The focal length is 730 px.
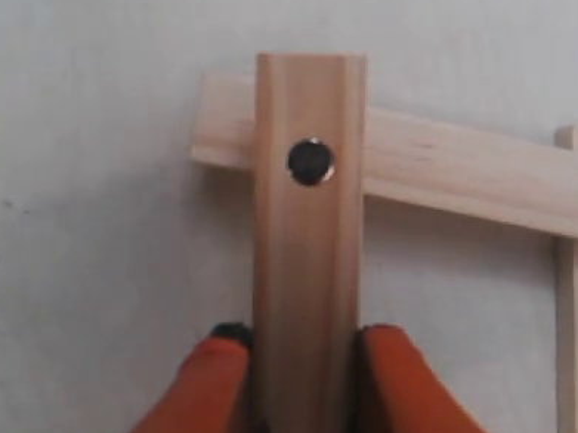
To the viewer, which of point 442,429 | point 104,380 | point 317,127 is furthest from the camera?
point 104,380

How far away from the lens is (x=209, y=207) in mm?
146

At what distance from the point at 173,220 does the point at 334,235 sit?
2.01 inches

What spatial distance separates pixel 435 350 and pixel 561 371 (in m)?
0.030

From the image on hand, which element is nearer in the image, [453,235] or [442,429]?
[442,429]

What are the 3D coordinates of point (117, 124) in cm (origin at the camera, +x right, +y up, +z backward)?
(-3.3, 1.8, -14.2)

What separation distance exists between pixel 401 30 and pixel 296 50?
24 mm

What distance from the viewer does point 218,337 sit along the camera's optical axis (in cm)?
10.9

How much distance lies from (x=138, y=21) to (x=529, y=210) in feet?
0.286

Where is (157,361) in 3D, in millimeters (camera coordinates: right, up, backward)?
(-26, -28, -146)

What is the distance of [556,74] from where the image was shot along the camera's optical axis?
161 mm

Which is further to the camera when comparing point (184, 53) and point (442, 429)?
point (184, 53)

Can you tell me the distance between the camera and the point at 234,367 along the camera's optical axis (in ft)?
0.322

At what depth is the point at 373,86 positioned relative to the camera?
0.499 ft

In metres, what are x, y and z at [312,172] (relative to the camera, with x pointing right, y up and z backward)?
(0.003, 0.006, -0.102)

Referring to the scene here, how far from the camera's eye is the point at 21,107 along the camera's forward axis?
0.454 feet

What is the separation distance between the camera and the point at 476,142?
0.147 metres

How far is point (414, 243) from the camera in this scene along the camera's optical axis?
0.510 ft

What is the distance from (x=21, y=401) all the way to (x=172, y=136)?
0.057 metres

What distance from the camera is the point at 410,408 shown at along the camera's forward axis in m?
0.083

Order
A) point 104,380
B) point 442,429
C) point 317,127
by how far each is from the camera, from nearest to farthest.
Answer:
point 442,429 < point 317,127 < point 104,380

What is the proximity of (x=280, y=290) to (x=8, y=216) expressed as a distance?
6.3cm

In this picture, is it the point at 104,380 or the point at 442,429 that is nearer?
the point at 442,429
